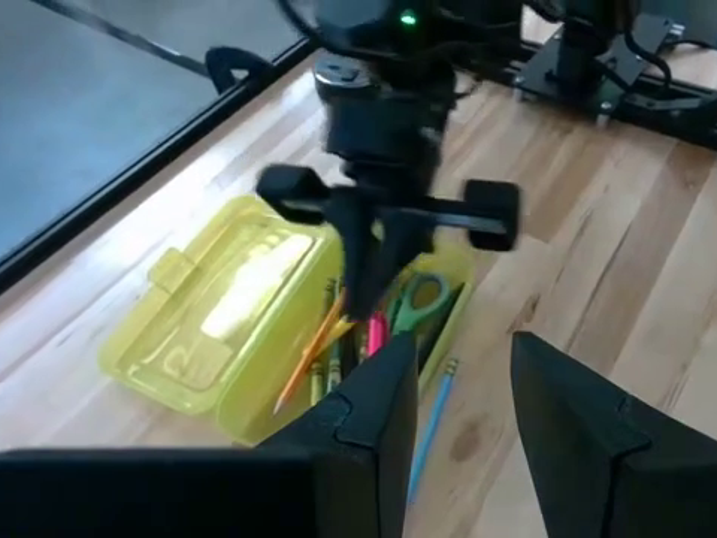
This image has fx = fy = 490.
Camera view: the yellow-green supply box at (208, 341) left or right of the gripper?
[1] left
[2] right
=> 1
Distance of the blue pencil from the gripper fingertips?
[1] 14.7 centimetres
[2] 7.7 centimetres
[3] 28.2 centimetres
=> 3
The green-handled scissors within 58 centimetres of the fingers' ends?
[1] No
[2] Yes
=> 2
